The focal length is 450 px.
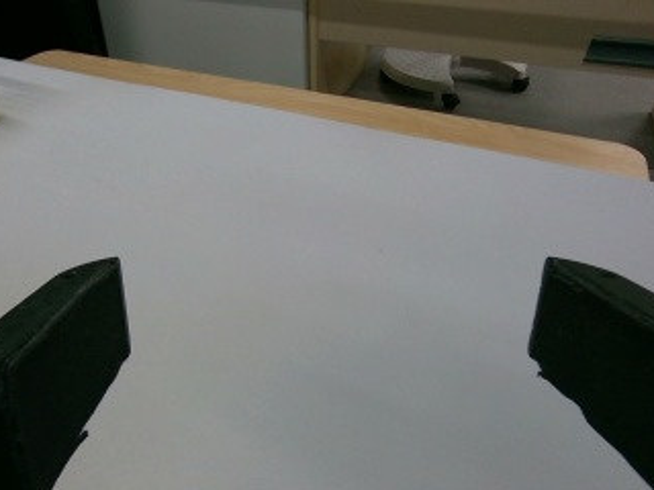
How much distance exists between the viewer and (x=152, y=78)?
0.57 m

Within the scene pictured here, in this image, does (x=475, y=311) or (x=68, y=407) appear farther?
(x=475, y=311)

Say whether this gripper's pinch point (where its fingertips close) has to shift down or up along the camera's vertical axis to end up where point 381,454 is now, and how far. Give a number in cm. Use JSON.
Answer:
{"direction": "down", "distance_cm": 9.0}

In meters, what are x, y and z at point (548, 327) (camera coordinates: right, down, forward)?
(0.043, 0.016, 0.089)

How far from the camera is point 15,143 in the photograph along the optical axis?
0.41 m

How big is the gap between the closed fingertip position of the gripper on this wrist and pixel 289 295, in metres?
0.17

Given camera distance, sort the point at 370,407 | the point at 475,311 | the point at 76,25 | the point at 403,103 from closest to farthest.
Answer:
the point at 370,407 < the point at 475,311 < the point at 76,25 < the point at 403,103

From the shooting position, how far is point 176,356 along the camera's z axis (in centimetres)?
24.0

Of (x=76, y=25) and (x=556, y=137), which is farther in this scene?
(x=76, y=25)

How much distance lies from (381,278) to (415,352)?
0.06 meters

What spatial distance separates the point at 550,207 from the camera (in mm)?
342

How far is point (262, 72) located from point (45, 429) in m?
1.66

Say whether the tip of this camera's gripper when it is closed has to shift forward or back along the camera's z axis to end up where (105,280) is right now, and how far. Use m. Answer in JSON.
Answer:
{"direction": "back", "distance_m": 0.034}

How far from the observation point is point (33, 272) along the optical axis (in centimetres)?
28.4

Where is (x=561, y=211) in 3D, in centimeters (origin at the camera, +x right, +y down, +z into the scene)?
(17.0, -2.5, 33.8)

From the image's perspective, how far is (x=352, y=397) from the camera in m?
0.23

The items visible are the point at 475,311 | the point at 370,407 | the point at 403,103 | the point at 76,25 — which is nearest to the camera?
the point at 370,407

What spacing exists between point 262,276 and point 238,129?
0.20 m

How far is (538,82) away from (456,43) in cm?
75.1

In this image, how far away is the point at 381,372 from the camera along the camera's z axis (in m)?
0.24

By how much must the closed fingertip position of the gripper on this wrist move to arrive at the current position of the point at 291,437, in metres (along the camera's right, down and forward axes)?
(-0.016, 0.085, 0.097)

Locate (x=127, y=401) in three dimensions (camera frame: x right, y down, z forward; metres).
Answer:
(-0.102, 0.080, 0.220)

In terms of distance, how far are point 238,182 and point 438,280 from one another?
0.18 meters

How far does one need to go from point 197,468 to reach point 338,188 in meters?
0.23

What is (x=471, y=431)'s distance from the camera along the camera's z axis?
0.704ft

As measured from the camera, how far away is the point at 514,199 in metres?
0.35
